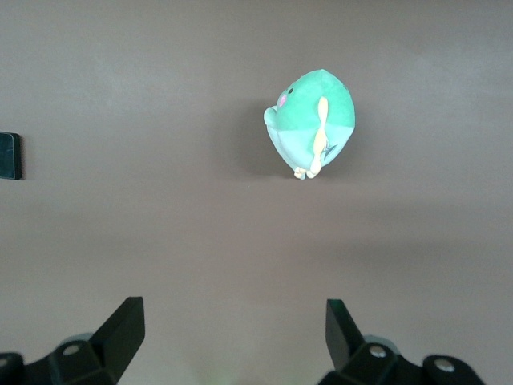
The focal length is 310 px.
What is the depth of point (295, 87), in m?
0.405
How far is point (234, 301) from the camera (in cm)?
61.2
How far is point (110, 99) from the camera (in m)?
0.548
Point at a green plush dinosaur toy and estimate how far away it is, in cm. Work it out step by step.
Position in the image: (310, 120)
Edges: (283, 91), (339, 151)
Size in the image = sqrt((339 - 283)^2 + (151 - 91)^2) = 82 px
Physical size ≈ 11.0 cm
Distance = focal length * physical size / size in the image = 310 * 11.0 / 82 = 41.6 cm
